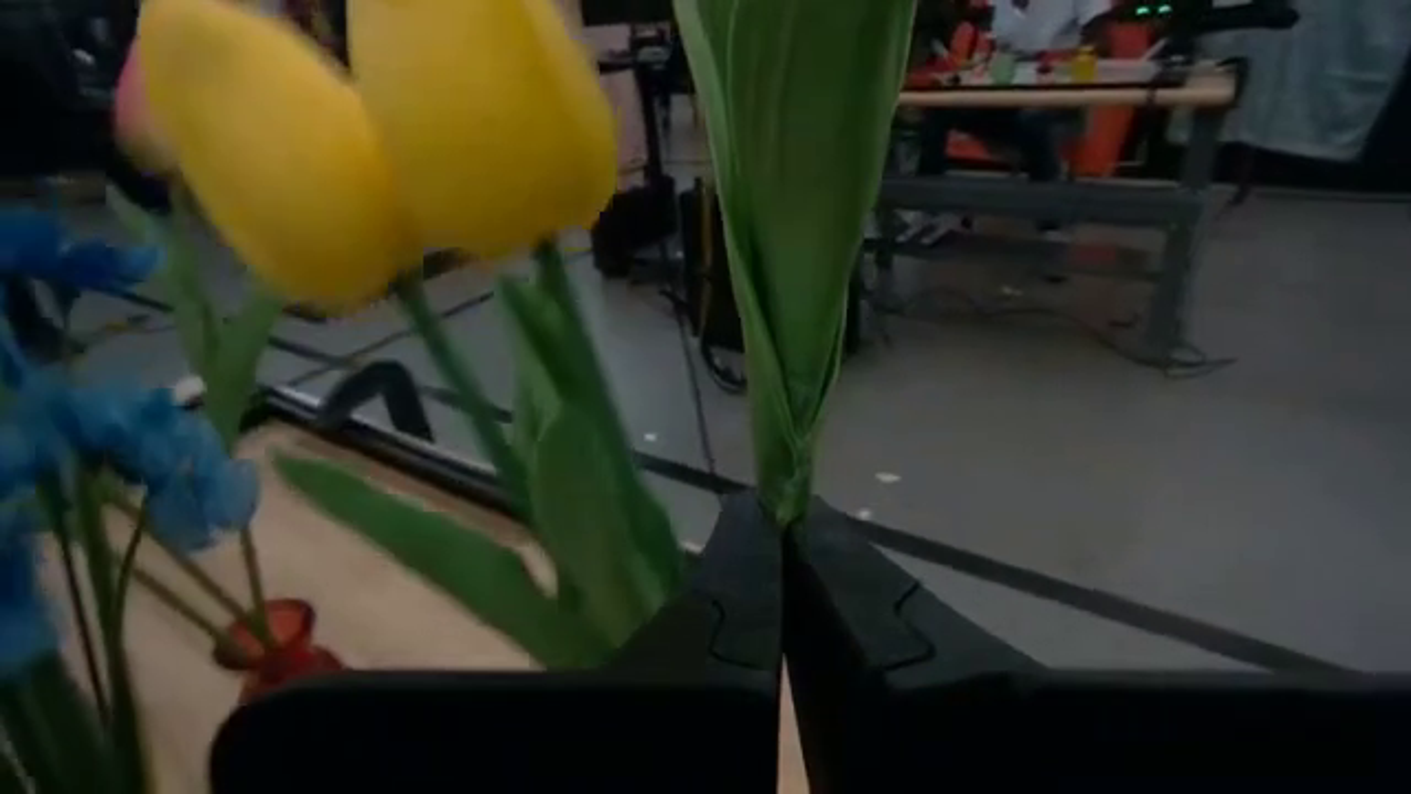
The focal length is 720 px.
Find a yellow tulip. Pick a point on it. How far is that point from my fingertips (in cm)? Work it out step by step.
Where the fingertips would meet: at (782, 524), depth ≈ 10.9 cm
Yellow tulip: at (472, 67), depth ≈ 9.6 cm
Ahead = object depth - fingertip depth = 9.6 - 10.9 = -1.3 cm
Right of the fingertips ≈ -4.3 cm
Down from the fingertips ≈ -6.3 cm
Straight-line distance = sqrt(ahead^2 + right^2 + down^2) = sqrt((-1.3)^2 + (-4.3)^2 + (-6.3)^2) = 7.7 cm
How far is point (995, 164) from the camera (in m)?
2.598
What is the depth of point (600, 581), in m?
0.130
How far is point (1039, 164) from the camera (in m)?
2.521
